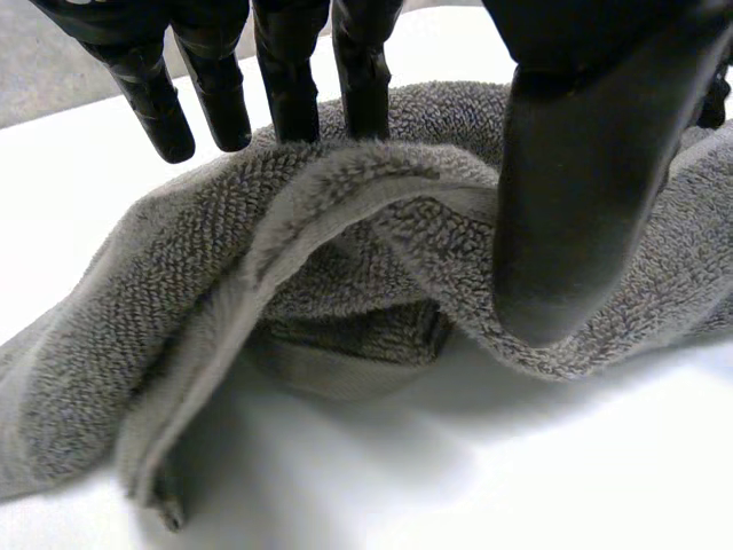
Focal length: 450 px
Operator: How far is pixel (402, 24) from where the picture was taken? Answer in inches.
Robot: roughly 31.8 in
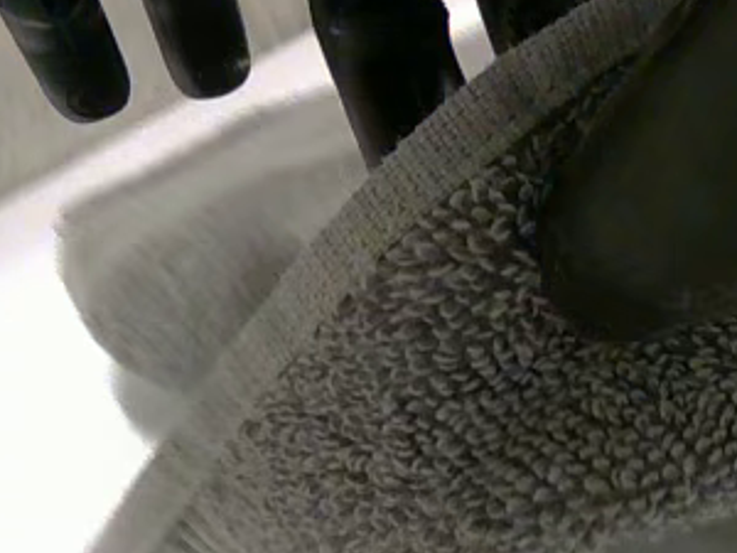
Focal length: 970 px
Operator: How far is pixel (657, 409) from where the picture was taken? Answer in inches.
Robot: roughly 5.1 in
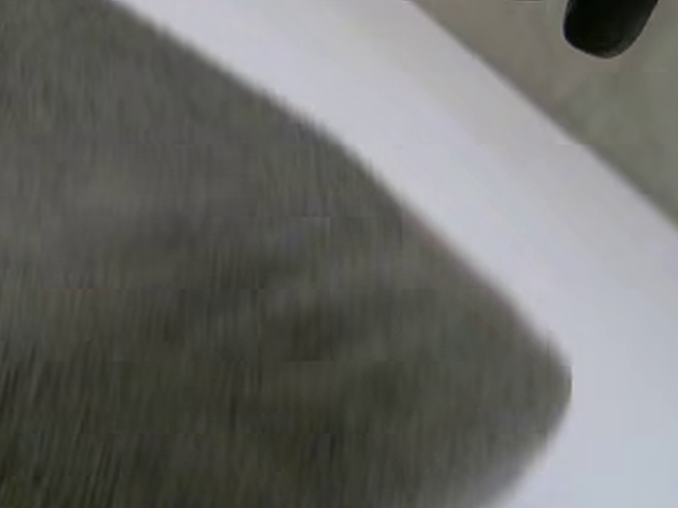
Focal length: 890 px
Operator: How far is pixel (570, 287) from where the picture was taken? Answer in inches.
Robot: roughly 17.5 in
